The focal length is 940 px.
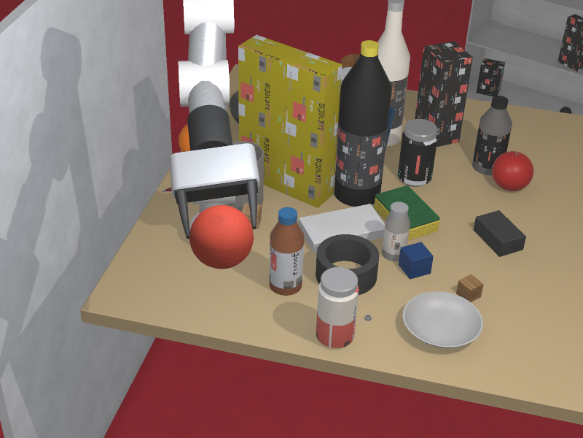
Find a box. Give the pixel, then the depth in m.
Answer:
(444, 89), 1.832 m

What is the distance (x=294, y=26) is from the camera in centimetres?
398.7

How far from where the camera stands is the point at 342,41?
389.4 centimetres

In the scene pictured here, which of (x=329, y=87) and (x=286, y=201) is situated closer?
(x=329, y=87)

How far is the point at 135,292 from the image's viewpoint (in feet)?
5.079

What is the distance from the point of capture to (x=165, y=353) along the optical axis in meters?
2.469

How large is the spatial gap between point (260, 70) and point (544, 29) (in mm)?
2104

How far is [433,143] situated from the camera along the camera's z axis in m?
1.750

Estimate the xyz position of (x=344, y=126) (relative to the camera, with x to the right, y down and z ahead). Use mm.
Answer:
(93, -163, 1663)

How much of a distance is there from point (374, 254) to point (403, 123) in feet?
1.641

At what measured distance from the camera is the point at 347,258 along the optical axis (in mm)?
1622

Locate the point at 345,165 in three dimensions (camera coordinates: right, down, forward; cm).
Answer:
(9.7, -9.7, 170.5)

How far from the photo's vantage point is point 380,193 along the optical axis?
5.671 feet

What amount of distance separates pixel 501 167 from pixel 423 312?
0.391m

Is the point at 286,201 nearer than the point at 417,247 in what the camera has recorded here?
No

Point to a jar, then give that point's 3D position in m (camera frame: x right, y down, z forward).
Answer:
(417, 152), at (0.235, -0.123, 1.751)

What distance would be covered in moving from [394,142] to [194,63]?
0.667 metres

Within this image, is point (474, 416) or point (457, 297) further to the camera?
point (474, 416)

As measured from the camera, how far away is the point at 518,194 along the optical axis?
1794mm
